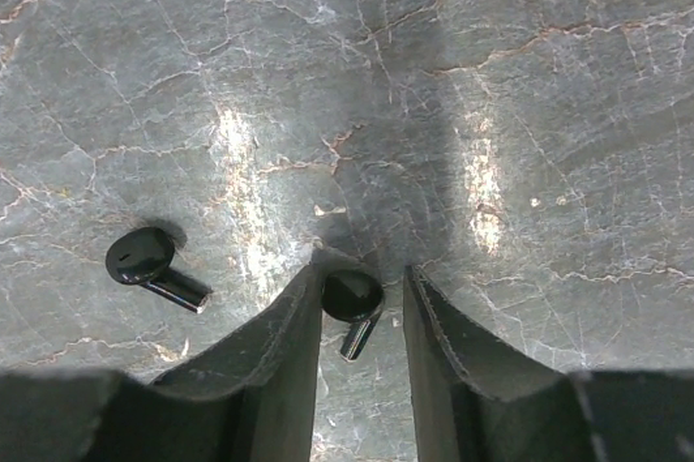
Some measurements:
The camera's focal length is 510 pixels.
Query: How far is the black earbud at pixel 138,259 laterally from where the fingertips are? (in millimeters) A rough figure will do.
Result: 63 left
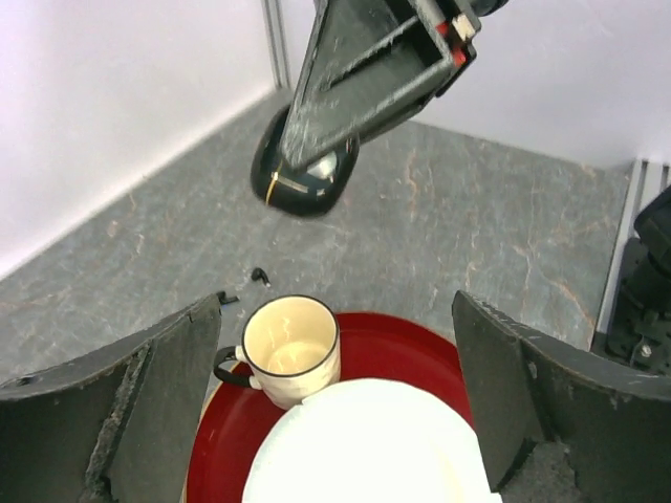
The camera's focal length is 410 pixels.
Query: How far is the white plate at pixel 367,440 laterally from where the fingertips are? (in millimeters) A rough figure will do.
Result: 26 right
